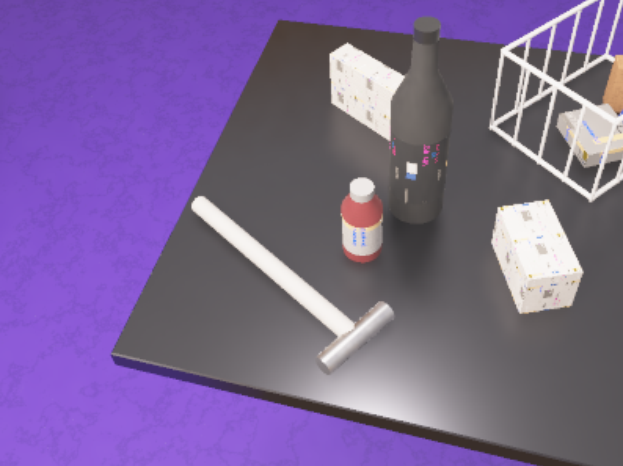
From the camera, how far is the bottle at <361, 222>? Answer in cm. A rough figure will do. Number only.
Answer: 95
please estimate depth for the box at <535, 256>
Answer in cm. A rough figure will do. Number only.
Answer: 92
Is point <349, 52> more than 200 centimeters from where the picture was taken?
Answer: no
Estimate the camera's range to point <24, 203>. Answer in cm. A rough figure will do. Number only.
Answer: 229
